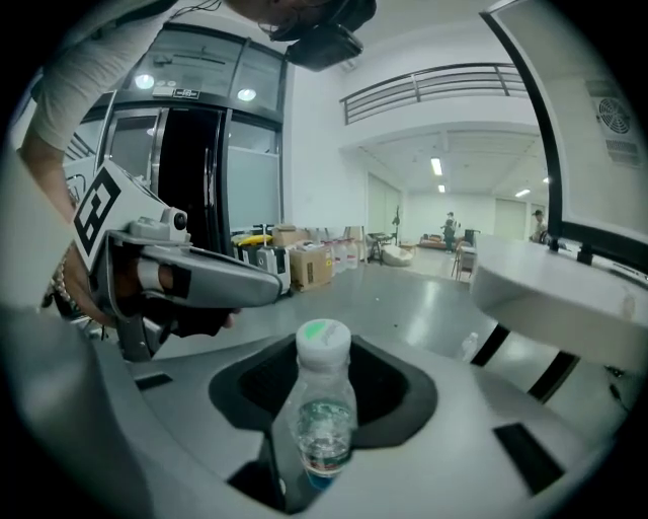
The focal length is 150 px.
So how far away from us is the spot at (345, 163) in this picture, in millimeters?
About 2985 millimeters
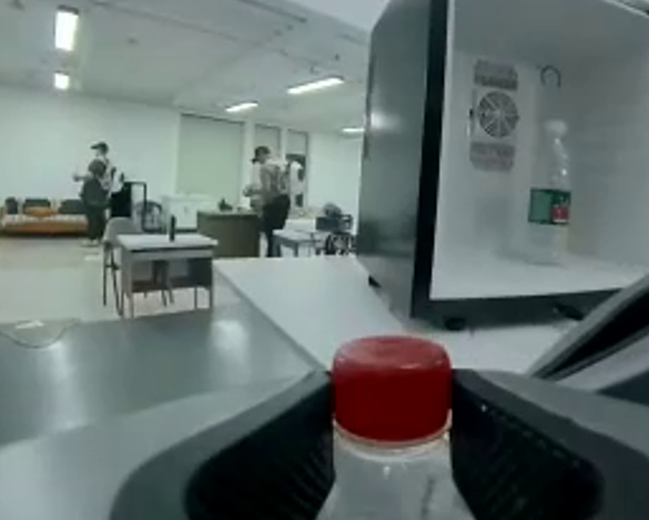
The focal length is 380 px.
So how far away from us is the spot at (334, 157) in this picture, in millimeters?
About 7273 millimeters
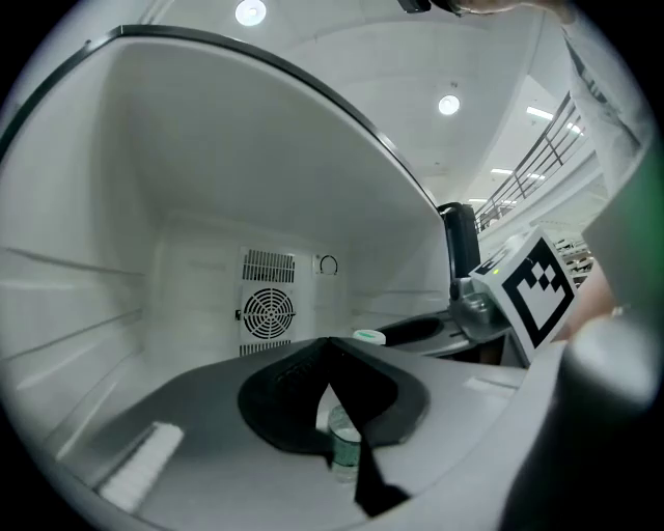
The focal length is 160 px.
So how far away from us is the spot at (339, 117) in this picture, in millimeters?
About 78 millimeters
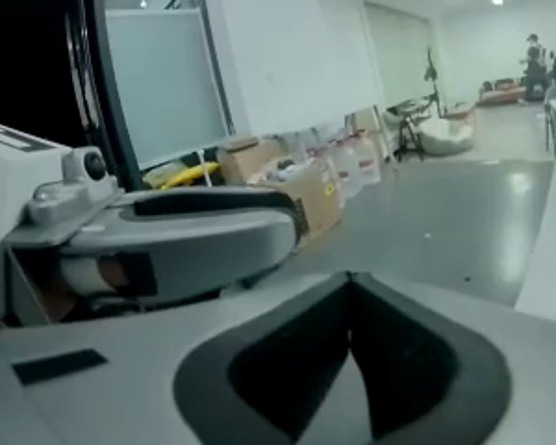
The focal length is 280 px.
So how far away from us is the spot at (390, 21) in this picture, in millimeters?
About 3733 millimeters
